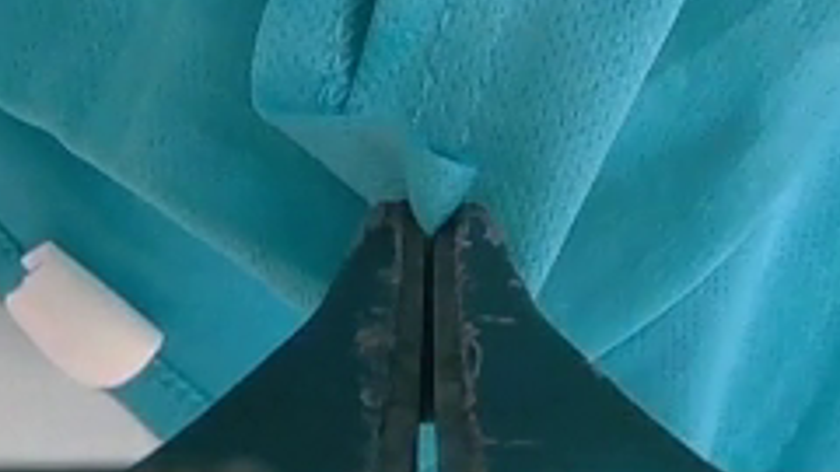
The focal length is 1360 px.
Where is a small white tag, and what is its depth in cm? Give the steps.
Pixel: (78, 323)
Edges: (22, 277), (138, 373)
Size in the image = sqrt((138 - 22)^2 + (373 - 277)^2) = 151 px
Actual size ≈ 2.5 cm
Distance = focal length * actual size / size in the image = 1360 * 2.5 / 151 = 22.5 cm
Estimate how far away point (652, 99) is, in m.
0.207
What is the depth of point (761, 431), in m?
0.234
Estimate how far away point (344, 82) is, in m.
0.155
